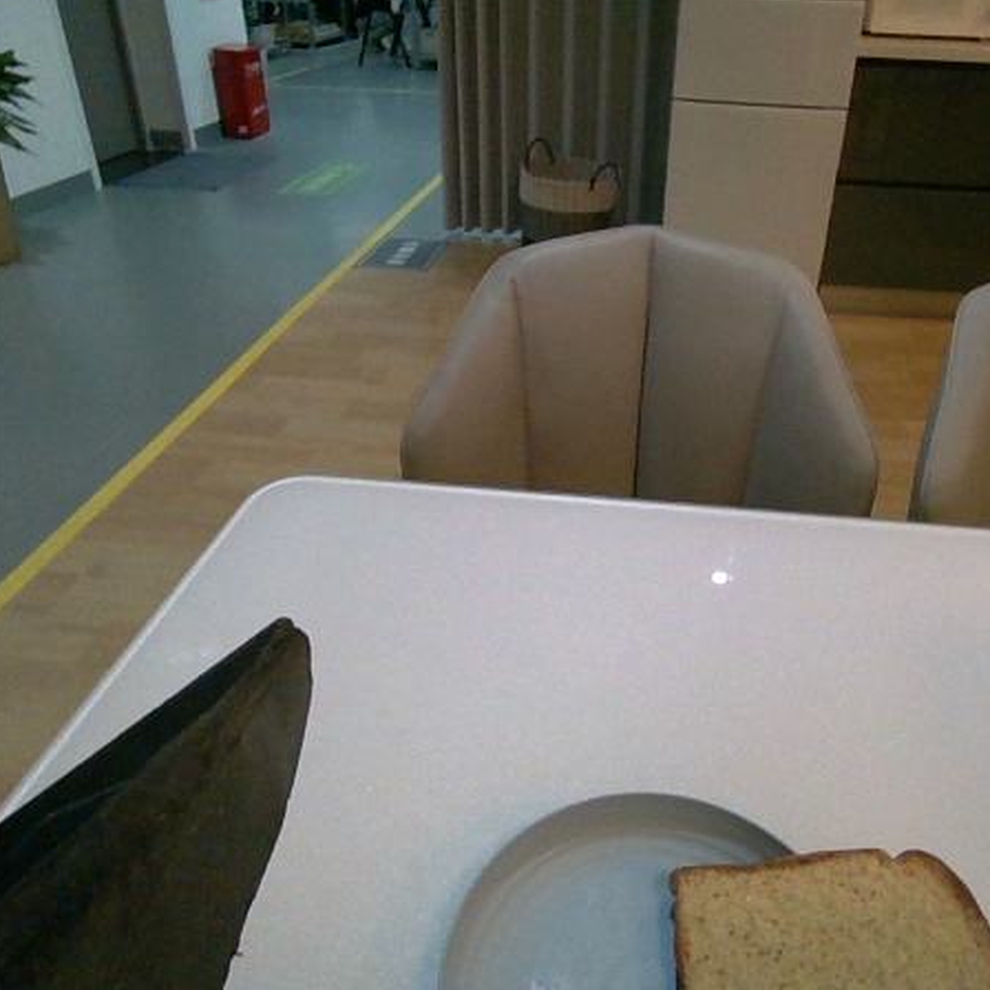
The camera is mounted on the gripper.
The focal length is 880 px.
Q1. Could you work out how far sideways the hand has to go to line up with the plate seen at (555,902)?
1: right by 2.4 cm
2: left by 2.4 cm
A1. 2

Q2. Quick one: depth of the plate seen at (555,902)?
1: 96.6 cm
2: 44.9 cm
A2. 2

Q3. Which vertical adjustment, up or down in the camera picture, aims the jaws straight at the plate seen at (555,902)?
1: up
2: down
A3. 2

